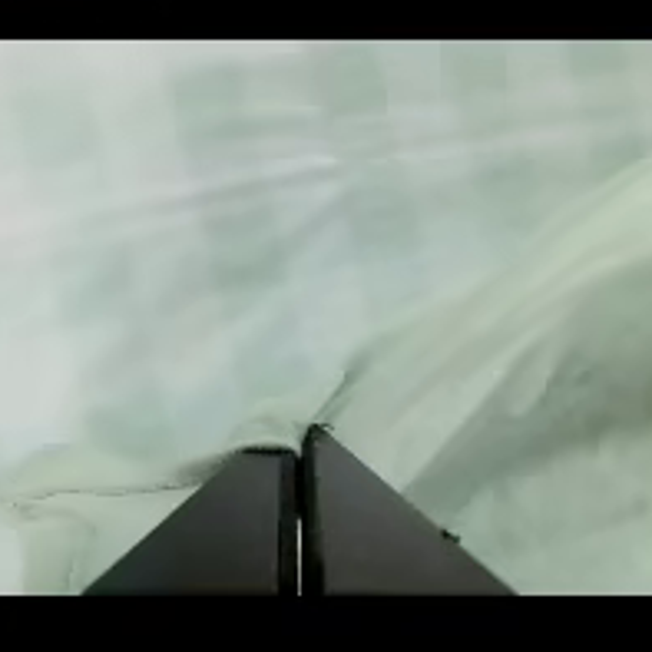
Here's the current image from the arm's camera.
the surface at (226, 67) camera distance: 41.8 cm
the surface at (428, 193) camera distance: 44.5 cm
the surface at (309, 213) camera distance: 42.5 cm
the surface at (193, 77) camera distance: 41.3 cm
